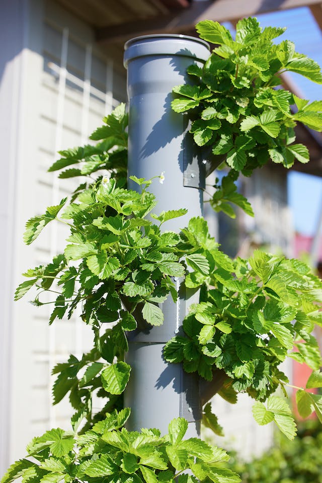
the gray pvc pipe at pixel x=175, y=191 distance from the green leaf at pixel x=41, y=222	20 centimetres
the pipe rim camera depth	124 centimetres
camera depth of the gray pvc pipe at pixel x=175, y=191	122 centimetres
